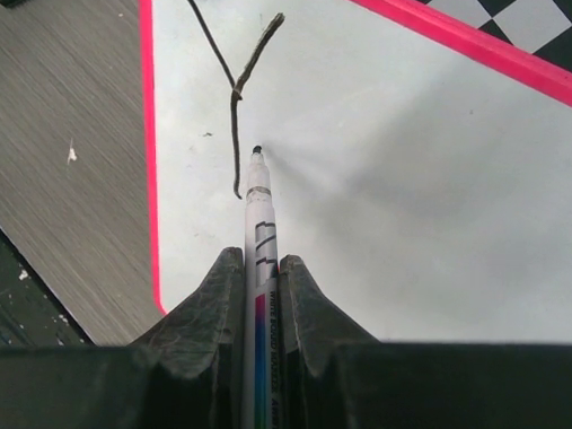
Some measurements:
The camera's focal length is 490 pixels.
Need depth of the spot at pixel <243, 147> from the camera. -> approx. 20.0 centimeters
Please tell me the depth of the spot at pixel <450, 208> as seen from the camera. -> approx. 17.1 centimeters
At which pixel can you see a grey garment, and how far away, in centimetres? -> grey garment not visible
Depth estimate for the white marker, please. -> approx. 15.1 centimeters
